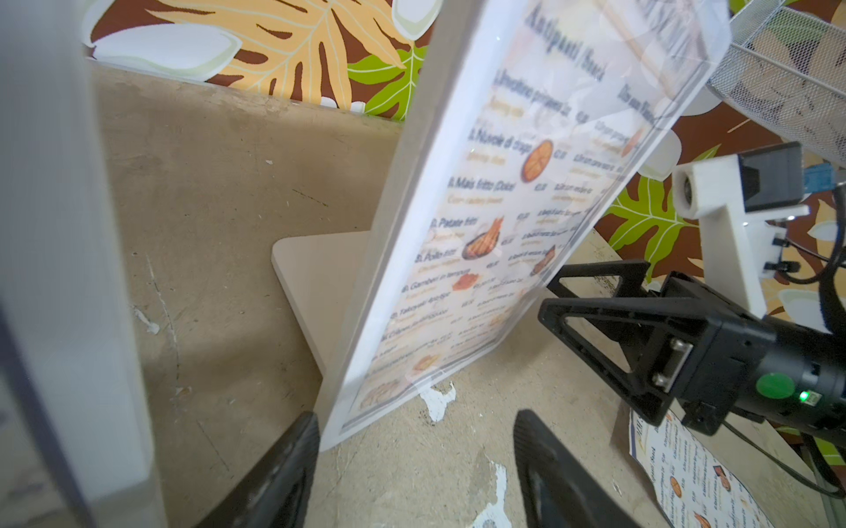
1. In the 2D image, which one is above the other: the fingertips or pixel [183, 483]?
The fingertips
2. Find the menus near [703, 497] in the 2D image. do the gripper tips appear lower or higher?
Higher
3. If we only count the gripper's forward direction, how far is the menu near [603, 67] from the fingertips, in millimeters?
47 millimeters
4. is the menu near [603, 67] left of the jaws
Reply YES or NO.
NO
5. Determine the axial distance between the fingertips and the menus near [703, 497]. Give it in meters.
0.09 meters
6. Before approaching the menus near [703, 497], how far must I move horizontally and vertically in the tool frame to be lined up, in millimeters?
Right: 270 millimeters, down: 229 millimeters
